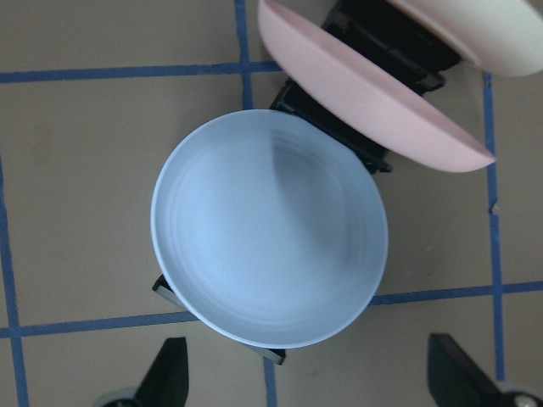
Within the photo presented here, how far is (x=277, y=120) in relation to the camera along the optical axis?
340 mm

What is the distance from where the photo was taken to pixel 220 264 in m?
0.360

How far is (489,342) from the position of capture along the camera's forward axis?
1.347 feet

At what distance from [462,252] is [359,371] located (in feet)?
0.531

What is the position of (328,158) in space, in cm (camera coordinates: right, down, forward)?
(5.0, -4.2, 35.7)

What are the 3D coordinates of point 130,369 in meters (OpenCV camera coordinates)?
(-0.139, 0.159, 0.380)

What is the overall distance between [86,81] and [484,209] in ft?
1.345

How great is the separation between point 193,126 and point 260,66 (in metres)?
0.086

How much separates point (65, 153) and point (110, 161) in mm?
41

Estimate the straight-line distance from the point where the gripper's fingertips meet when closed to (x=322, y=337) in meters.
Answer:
0.163

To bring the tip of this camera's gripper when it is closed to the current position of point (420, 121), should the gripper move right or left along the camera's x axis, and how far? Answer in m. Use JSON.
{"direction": "right", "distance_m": 0.064}

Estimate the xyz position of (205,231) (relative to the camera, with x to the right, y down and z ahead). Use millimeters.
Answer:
(-62, 24, 357)

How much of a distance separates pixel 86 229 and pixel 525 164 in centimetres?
44.2

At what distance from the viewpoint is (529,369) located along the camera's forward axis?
1.365ft

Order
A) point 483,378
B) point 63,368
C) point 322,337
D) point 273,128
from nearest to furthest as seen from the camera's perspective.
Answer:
point 483,378
point 322,337
point 273,128
point 63,368

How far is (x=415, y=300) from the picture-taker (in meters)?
0.402

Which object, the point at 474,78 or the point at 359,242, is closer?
the point at 359,242

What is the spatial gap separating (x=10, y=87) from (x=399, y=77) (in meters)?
0.346

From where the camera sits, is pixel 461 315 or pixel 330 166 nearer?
pixel 330 166

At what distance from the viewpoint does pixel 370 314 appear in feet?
1.309

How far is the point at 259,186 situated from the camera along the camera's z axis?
36.5 centimetres

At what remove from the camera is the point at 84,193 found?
1.208 feet

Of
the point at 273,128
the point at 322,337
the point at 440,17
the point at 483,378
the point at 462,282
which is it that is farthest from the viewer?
the point at 462,282

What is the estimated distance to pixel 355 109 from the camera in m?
0.218

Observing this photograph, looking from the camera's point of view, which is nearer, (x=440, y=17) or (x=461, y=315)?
(x=440, y=17)

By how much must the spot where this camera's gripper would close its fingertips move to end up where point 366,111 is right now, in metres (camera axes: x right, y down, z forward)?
(0.038, -0.109, 0.055)

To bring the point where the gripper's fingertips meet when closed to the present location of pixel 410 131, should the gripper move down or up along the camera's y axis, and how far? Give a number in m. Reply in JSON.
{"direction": "up", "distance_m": 0.097}
